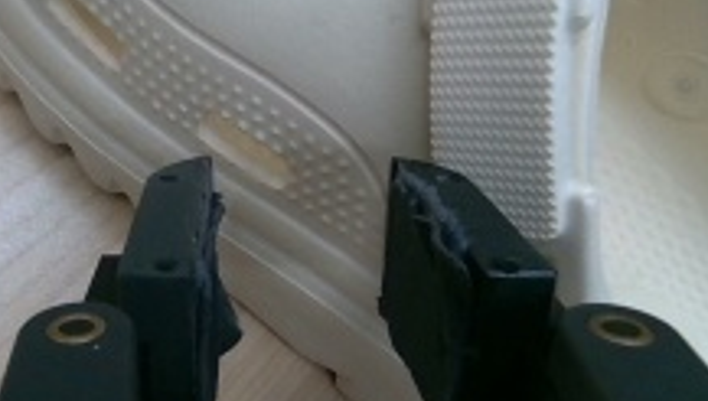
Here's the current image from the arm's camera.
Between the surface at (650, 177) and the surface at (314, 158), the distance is 9.3 cm.
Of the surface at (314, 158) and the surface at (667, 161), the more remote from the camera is the surface at (667, 161).
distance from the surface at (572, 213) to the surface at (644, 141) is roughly 8.7 cm
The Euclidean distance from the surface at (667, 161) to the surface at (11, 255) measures 14.3 cm.
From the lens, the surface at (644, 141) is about 17.0 cm away.
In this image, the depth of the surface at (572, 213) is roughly 9.3 cm.
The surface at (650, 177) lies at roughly 17.1 cm from the camera.
